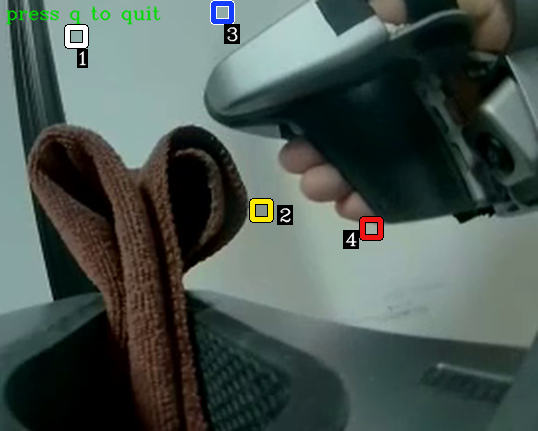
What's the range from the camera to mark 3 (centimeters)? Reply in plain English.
The scene depth at mark 3 is 40.6 cm.
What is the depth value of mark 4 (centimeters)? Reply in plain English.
Mark 4 lies at roughly 38.1 cm from the camera.
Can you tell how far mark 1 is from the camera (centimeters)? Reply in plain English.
The distance from the camera to mark 1 is 57.1 cm.
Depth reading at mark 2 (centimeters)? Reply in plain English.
Relative to the camera, mark 2 sits at a depth of 43.8 cm.
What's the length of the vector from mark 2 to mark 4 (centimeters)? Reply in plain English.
Going straight from mark 2 to mark 4 covers 14.3 cm.
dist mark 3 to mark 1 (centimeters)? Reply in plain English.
Straight-line distance, mark 3 to mark 1: 48.0 cm.
